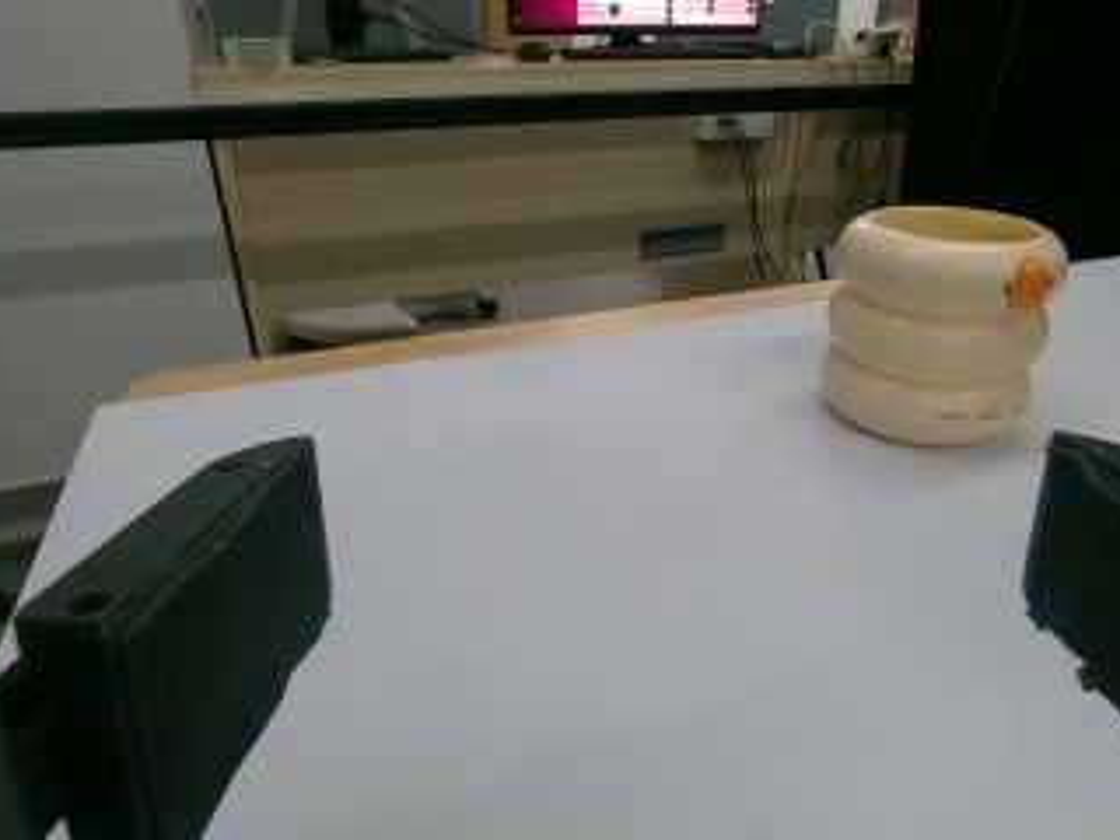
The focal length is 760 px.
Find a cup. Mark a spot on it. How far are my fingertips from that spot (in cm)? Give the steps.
Where the fingertips would meet: at (657, 470), depth ≈ 11.4 cm
Cup: at (939, 323), depth ≈ 34.1 cm
Ahead = object depth − fingertip depth = 34.1 − 11.4 = 22.7 cm
Right of the fingertips ≈ 14.7 cm
Down from the fingertips ≈ -5.1 cm
Total distance = √(ahead² + right² + down²) = √(22.7² + 14.7² + (-5.1)²) = 27.5 cm
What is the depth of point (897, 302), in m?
0.34
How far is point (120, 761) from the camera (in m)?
0.06
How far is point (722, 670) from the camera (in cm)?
24.3
